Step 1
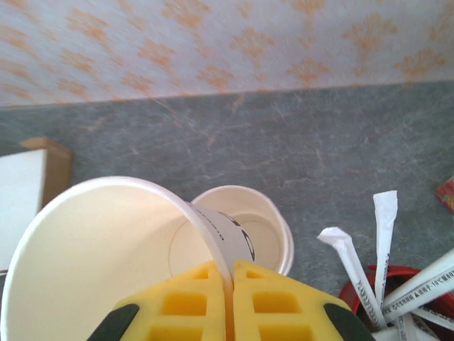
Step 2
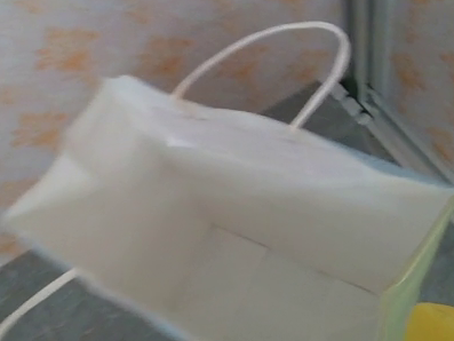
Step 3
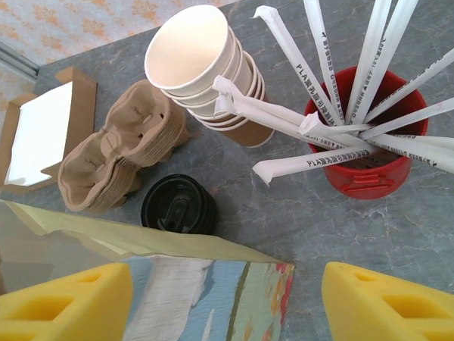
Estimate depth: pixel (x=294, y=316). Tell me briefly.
The camera sees pixel (x=294, y=316) at a depth of 13 inches.

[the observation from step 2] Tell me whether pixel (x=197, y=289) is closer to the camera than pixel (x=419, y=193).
Nope.

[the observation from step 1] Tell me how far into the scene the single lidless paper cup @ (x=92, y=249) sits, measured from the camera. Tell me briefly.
The camera sees the single lidless paper cup @ (x=92, y=249) at a depth of 5 inches.

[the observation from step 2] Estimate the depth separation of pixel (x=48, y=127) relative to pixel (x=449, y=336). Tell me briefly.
The front-to-back separation from pixel (x=449, y=336) back to pixel (x=48, y=127) is 14 inches.

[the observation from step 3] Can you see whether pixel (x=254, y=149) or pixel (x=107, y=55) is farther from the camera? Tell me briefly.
Between pixel (x=107, y=55) and pixel (x=254, y=149), the one that lies farther from the camera is pixel (x=107, y=55).

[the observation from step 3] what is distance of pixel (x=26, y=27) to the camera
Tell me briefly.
Relative to the camera, pixel (x=26, y=27) sits at a depth of 26 inches.

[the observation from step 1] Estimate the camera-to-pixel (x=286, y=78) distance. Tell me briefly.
Measured from the camera, pixel (x=286, y=78) is 17 inches away.

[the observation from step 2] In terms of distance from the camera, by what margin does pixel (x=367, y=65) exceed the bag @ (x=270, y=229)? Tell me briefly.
Subtracting the depth of the bag @ (x=270, y=229) from that of pixel (x=367, y=65) gives 5 inches.

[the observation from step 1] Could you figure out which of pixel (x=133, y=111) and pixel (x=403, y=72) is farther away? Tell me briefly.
Measured from the camera, the farther of pixel (x=133, y=111) and pixel (x=403, y=72) is pixel (x=133, y=111).

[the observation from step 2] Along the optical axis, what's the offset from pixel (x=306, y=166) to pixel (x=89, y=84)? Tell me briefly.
Seen from the camera, pixel (x=89, y=84) lies further off than pixel (x=306, y=166) by about 6 inches.

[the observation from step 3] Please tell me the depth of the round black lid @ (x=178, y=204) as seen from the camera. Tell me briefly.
Measured from the camera, the round black lid @ (x=178, y=204) is 15 inches away.

